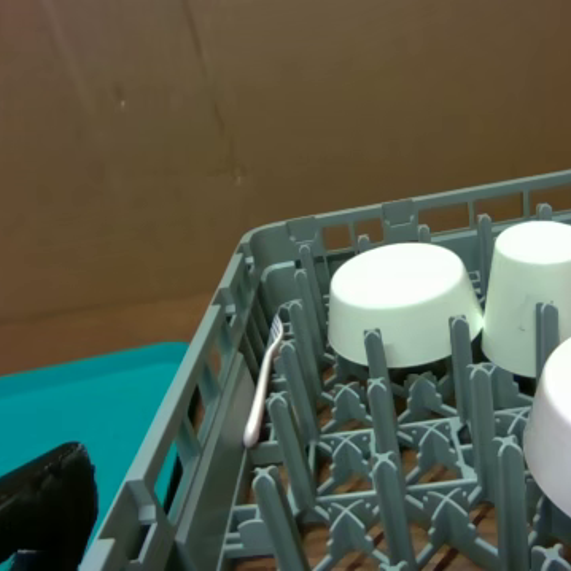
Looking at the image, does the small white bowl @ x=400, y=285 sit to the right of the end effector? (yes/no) yes
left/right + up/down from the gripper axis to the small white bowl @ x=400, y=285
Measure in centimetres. 4.1 centimeters to the right and 7.8 centimeters down
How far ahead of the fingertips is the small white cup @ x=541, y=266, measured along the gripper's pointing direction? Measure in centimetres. approximately 21.2 centimeters
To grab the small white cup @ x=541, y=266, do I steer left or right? right
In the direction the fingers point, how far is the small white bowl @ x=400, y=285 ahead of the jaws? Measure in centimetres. approximately 25.1 centimeters
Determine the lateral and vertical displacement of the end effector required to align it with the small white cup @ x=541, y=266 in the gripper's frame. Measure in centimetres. 12.0 centimeters to the right and 4.7 centimeters down
